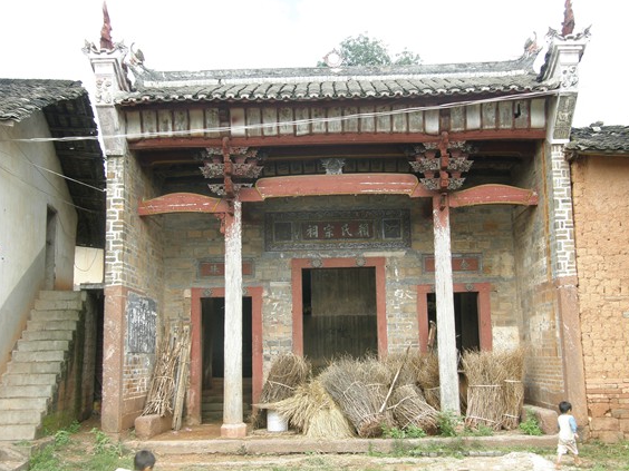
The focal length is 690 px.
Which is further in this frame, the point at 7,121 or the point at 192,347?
the point at 192,347

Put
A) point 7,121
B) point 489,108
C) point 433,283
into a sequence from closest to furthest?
1. point 7,121
2. point 489,108
3. point 433,283

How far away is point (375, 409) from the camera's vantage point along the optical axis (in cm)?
946

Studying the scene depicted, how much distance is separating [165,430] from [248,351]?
508 cm

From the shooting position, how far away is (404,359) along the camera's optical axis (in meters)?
10.5

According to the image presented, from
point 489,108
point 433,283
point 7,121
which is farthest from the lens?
point 433,283

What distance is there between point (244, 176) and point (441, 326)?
12.0ft

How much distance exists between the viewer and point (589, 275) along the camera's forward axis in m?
9.79

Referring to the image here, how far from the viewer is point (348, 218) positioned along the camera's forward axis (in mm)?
12144

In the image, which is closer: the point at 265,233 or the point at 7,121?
the point at 7,121

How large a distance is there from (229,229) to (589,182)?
5340mm

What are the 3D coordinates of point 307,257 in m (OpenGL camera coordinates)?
(-0.13, -0.39, -12.05)

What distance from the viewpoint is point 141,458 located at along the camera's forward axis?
4.91 m

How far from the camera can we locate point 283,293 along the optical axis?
12.0m

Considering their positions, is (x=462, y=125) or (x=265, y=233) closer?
(x=462, y=125)

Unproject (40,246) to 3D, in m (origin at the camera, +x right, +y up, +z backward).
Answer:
(-4.69, -0.19, -11.71)

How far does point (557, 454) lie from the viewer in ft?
28.7

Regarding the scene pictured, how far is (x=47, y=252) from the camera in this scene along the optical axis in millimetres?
12415

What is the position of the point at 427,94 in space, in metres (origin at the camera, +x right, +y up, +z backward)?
(1.58, 1.98, -9.60)

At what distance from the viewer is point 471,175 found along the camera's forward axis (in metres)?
12.2

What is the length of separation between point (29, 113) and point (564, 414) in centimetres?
779

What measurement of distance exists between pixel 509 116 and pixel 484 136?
1.51ft

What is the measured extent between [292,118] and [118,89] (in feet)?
8.52
